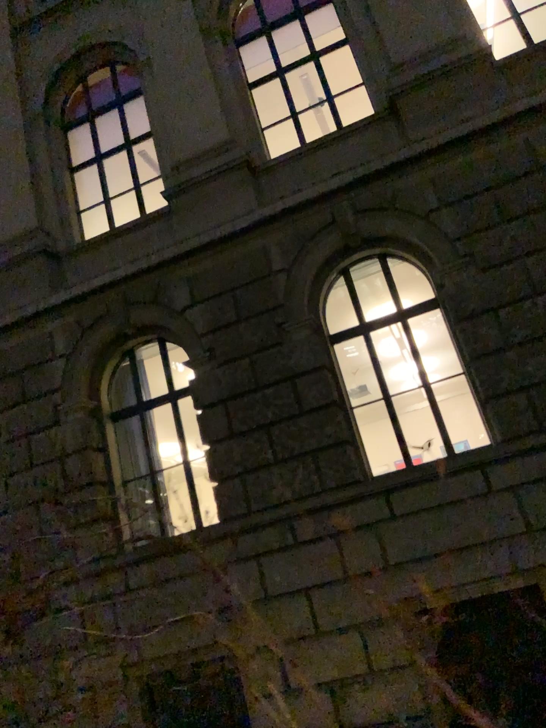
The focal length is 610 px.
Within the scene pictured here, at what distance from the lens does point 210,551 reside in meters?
1.33

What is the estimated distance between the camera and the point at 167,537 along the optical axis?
1353 mm

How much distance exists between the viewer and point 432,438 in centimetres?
146

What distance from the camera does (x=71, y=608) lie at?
1.40 m

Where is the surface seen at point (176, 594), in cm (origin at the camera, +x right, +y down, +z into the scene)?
(-22, 56, 143)

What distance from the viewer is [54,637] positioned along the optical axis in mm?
1391

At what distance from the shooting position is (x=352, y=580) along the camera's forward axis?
1.16 metres

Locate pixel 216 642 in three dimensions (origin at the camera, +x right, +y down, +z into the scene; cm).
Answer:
(-13, 68, 144)

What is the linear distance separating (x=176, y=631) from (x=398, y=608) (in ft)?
2.35

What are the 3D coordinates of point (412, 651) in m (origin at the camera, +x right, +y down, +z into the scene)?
(0.22, 0.47, 0.96)

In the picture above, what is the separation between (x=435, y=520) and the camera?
3.81 ft

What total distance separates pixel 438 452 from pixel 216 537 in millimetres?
570

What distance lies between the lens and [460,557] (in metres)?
0.90

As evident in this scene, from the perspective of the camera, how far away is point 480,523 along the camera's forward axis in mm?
1270
